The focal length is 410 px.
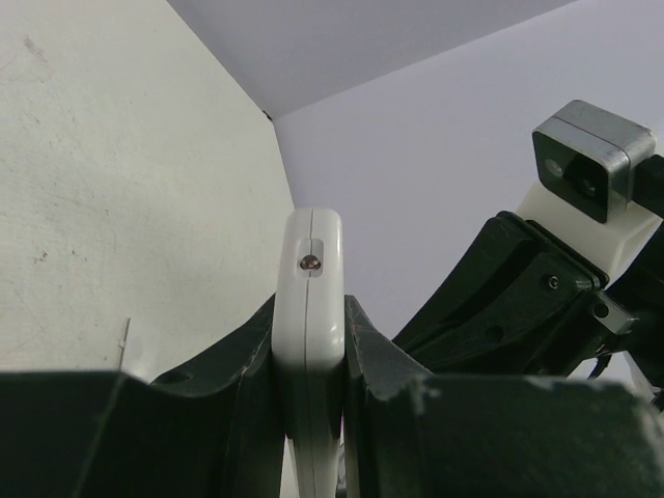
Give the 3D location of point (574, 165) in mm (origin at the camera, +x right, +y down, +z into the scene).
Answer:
(103, -37, 170)

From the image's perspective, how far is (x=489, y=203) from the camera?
83.3cm

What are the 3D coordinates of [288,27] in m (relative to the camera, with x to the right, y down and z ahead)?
(-0.075, -0.414, 0.742)

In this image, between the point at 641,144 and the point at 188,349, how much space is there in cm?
36.6

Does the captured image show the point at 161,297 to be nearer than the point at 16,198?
No

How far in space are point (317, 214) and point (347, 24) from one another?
775mm

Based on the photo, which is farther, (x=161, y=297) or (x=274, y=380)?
(x=161, y=297)

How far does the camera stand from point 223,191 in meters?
0.572

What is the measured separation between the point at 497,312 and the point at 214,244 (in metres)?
0.383

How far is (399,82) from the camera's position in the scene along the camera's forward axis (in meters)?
0.929

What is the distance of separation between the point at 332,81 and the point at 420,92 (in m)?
0.199

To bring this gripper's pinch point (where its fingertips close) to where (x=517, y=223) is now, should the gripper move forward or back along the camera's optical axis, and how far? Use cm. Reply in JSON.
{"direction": "forward", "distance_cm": 5.4}

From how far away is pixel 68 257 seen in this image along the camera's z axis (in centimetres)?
28.4

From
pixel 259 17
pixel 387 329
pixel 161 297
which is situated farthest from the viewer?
pixel 387 329

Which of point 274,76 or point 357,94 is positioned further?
point 357,94

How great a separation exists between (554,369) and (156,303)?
0.310 metres

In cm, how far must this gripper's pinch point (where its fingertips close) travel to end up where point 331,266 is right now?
4.7

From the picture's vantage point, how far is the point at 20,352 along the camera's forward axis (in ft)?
0.761

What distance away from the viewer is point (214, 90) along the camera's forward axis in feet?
2.161

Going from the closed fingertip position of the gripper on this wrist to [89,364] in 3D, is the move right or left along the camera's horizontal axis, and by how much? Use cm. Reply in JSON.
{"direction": "left", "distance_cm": 15.8}

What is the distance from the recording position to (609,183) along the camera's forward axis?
157mm

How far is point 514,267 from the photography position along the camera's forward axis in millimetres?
198

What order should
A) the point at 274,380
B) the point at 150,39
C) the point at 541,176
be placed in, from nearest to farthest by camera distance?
the point at 274,380 → the point at 541,176 → the point at 150,39

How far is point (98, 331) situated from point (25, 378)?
29.5 cm

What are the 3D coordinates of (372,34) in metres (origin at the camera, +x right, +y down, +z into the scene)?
(0.086, -0.435, 0.805)

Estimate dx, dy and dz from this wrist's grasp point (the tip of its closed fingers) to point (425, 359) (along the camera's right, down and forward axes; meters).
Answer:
(0.051, 0.033, 0.044)

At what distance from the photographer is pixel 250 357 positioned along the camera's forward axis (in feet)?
0.280
